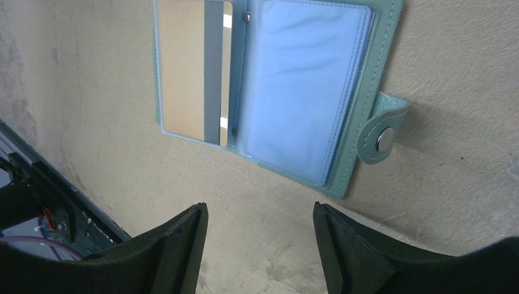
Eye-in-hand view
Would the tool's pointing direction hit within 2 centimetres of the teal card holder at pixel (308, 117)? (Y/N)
N

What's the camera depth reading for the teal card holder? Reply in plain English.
Looks like 14.5 centimetres.

